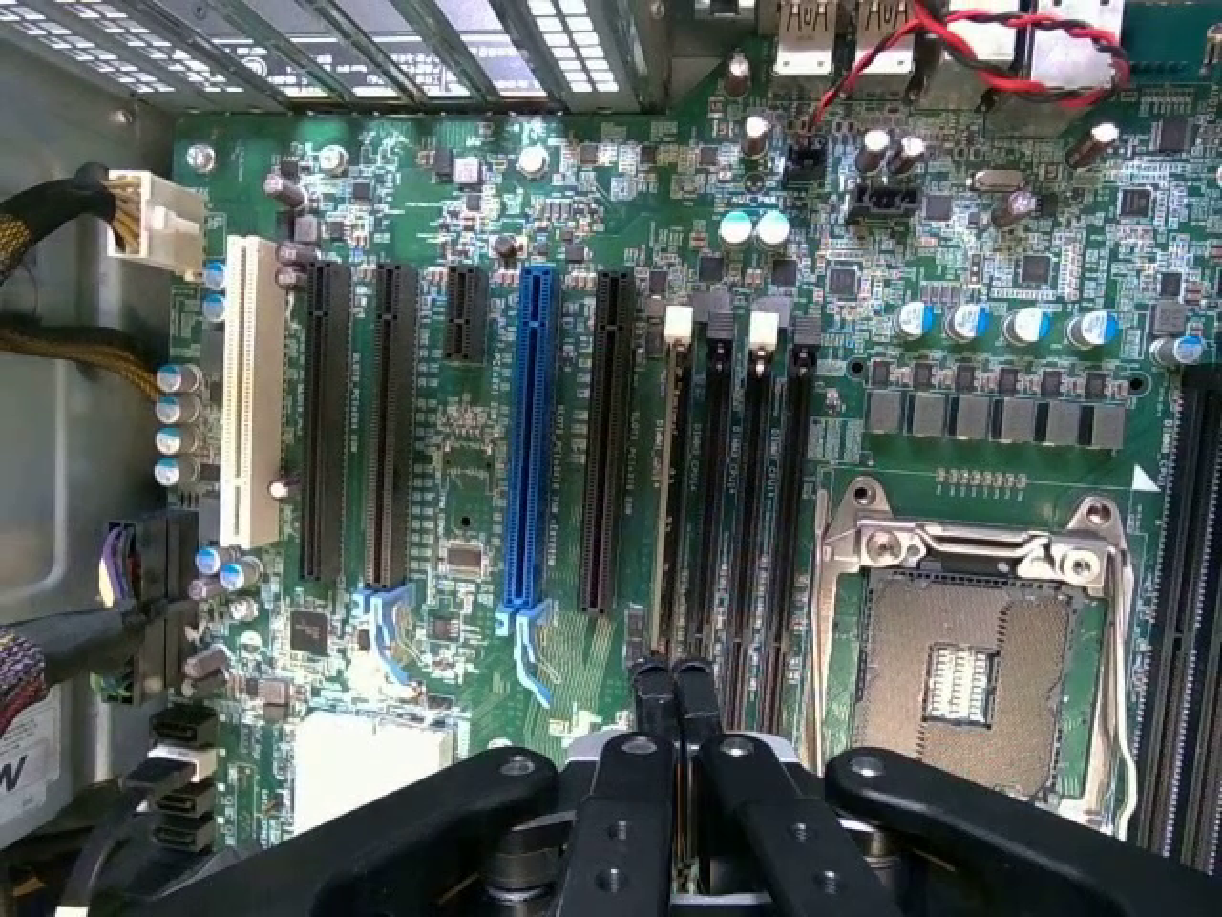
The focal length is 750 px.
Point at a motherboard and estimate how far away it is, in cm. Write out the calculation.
Pixel: (545, 400)
Edge pixels: (164, 453), (1207, 442)
Size in the image = √((1207 − 164)² + (453 − 442)²) = 1043 px
True size ≈ 27.5 cm
Distance from the camera = focal length × true size ÷ size in the image = 750 × 27.5 ÷ 1043 = 19.8 cm
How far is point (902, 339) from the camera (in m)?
0.190
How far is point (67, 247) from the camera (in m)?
0.197
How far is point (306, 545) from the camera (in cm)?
21.0
